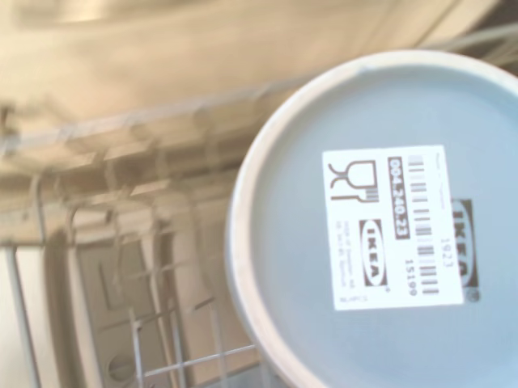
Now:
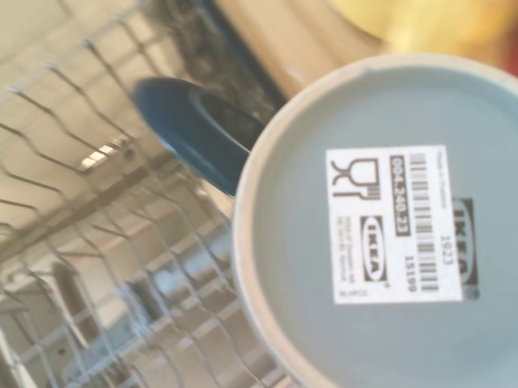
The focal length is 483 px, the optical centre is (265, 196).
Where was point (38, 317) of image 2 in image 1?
[124, 274]
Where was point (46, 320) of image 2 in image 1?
[132, 281]
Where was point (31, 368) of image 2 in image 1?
[97, 330]
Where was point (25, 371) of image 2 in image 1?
[90, 331]
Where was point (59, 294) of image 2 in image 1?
[155, 257]
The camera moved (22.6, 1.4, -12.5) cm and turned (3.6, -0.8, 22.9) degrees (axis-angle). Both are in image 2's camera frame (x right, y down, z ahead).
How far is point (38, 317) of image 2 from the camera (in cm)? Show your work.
In image 1: (124, 274)
Lens distortion: small
With the camera's turn undone = (124, 274) rotated by (-3.6, 0.8, -22.9) degrees = (177, 353)
Parallax in x = 177 - 38 = 139 px
Pixels from centre = 177 - 265 = -88 px
Depth = (focal length * move right - pixels from centre * move ahead) / parallax = (483 * 22.6 - (-88) * (-12.5)) / 139 = (10915.8 - 1100) / 139 = 9815.8 / 139 = 70.6 cm
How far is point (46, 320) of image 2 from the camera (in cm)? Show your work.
In image 1: (132, 281)
Lens distortion: small
With the camera's turn undone = (132, 281) rotated by (-3.6, 0.8, -22.9) degrees = (187, 356)
Parallax in x = 187 - 46 = 141 px
Pixels from centre = 187 - 265 = -78 px
Depth = (focal length * move right - pixels from centre * move ahead) / parallax = (483 * 22.6 - (-78) * (-12.5)) / 141 = (10915.8 - 975) / 141 = 9940.8 / 141 = 70.5 cm
